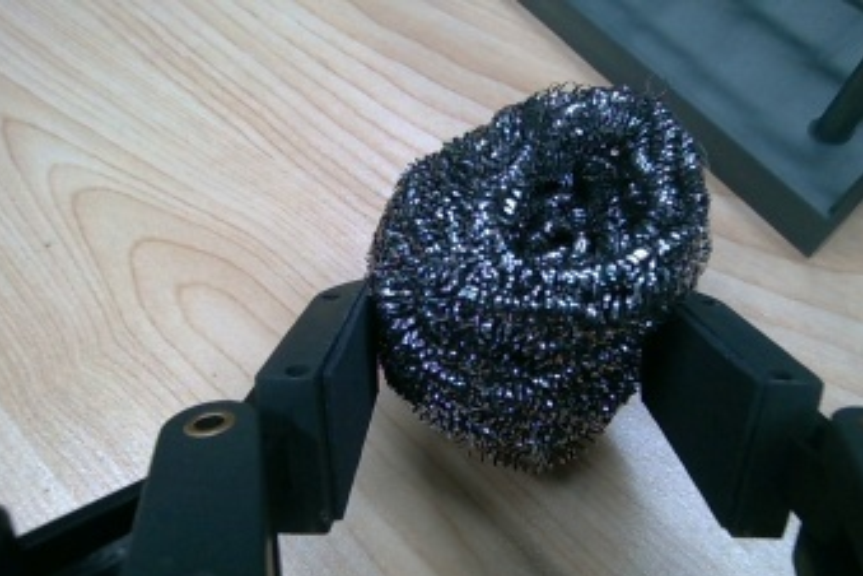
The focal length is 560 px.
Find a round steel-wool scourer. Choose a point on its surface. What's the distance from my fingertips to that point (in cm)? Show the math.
Where the fingertips would meet: pixel (511, 337), depth ~ 11.2 cm
Round steel-wool scourer: pixel (492, 345), depth ~ 7.4 cm
Ahead = object depth - fingertip depth = 7.4 - 11.2 = -3.8 cm
Right of the fingertips ~ -0.5 cm
Down from the fingertips ~ -0.1 cm
Straight-line distance = sqrt(ahead**2 + right**2 + down**2) = sqrt((-3.8)**2 + (-0.5)**2 + (-0.1)**2) = 3.8 cm
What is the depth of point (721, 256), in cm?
14.2
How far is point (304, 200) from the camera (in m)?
0.155
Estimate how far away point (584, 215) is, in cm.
7.7
